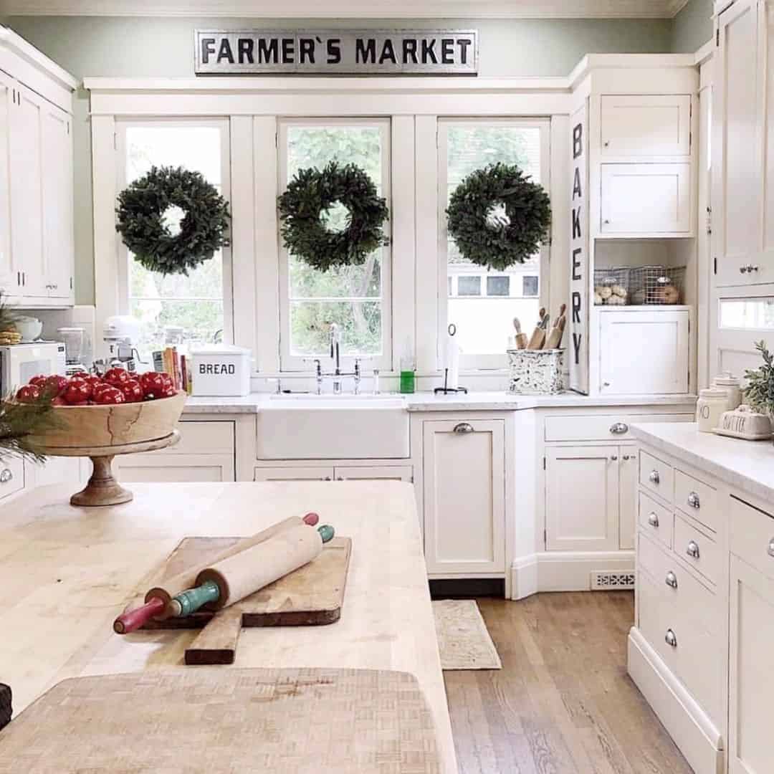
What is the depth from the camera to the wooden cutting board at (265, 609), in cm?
129.4
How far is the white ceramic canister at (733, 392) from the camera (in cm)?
293.6
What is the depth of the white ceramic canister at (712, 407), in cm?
293.8
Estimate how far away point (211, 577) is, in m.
1.234
